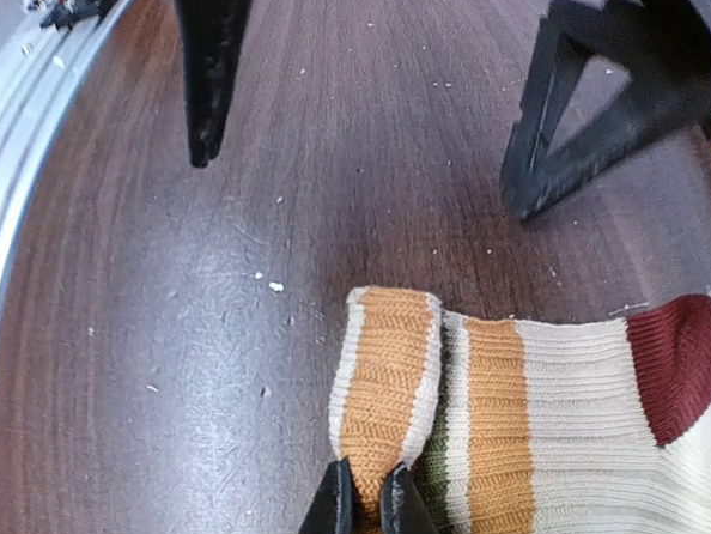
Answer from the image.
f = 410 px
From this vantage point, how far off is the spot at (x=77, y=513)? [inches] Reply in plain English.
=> The estimated depth of the spot at (x=77, y=513) from the camera is 3.7 in.
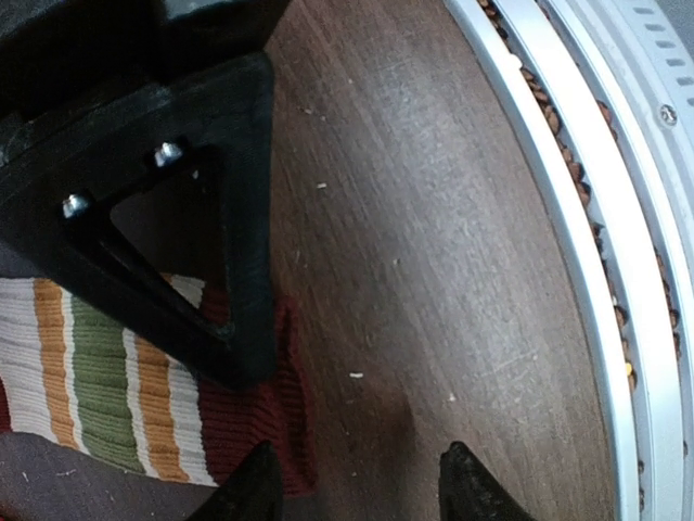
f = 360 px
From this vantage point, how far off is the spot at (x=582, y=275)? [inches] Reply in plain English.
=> The estimated depth of the spot at (x=582, y=275) from the camera is 4.7 in.
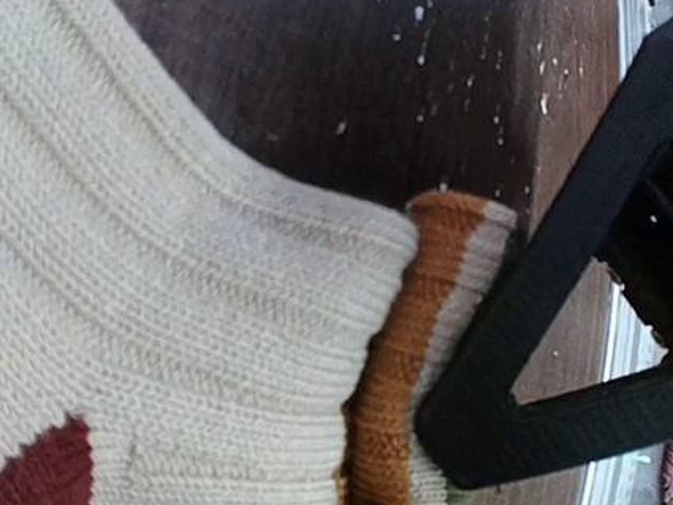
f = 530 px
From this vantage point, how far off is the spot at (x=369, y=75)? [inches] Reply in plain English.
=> The estimated depth of the spot at (x=369, y=75) from the camera is 3.9 in.
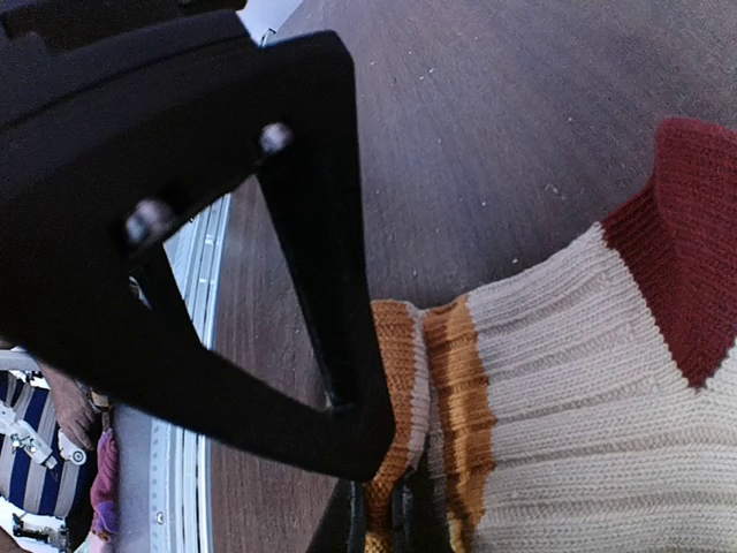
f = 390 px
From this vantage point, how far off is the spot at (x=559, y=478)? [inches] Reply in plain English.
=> The estimated depth of the spot at (x=559, y=478) from the camera is 2.5 in.
